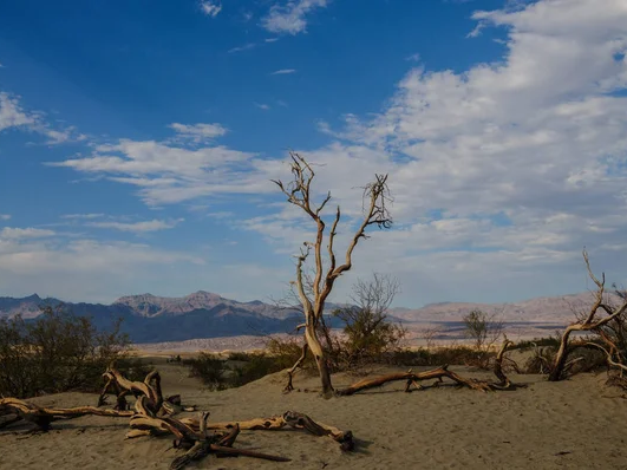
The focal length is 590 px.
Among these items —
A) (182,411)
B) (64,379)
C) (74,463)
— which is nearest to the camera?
(74,463)

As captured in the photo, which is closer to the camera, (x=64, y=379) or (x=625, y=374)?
(x=625, y=374)

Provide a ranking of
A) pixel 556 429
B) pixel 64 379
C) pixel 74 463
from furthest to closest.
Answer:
pixel 64 379, pixel 556 429, pixel 74 463

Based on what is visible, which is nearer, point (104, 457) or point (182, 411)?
point (104, 457)

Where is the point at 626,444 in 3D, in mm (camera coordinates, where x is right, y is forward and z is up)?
(5961, 11066, -3995)

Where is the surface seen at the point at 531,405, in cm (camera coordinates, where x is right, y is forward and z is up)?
(522, 1392, -408)

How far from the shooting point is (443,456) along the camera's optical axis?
32.7 feet

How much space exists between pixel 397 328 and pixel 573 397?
734cm

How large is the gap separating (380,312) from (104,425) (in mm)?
10770

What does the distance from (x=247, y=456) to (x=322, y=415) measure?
4.13m

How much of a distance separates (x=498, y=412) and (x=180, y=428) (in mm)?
7278

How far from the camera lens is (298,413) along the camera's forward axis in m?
11.1

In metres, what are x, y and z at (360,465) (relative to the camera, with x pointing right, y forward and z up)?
(0.76, 9.42, -3.72)

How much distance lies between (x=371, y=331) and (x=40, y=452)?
1192 cm

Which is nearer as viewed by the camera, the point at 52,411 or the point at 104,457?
the point at 104,457

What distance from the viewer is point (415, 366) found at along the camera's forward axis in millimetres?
20431

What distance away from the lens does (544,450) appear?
34.2 feet

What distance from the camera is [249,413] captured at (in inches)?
562

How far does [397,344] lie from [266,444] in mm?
11478

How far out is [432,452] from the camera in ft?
33.4

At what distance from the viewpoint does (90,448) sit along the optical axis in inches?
437

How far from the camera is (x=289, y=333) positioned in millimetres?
20530

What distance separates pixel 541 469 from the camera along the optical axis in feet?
30.7
